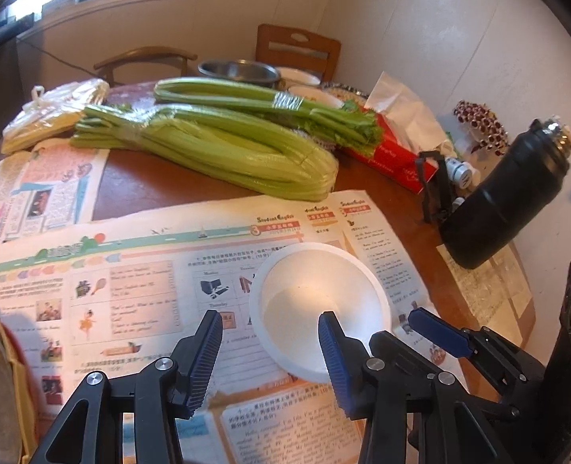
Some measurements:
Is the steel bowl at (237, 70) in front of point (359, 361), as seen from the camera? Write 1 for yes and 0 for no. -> 0
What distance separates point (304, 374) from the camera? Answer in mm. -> About 130 millimetres.
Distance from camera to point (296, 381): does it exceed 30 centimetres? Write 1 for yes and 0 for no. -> 0
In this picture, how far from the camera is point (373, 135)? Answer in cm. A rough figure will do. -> About 27 centimetres.
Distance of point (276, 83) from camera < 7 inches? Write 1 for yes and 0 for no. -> 0
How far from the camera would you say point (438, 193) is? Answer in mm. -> About 405 millimetres.
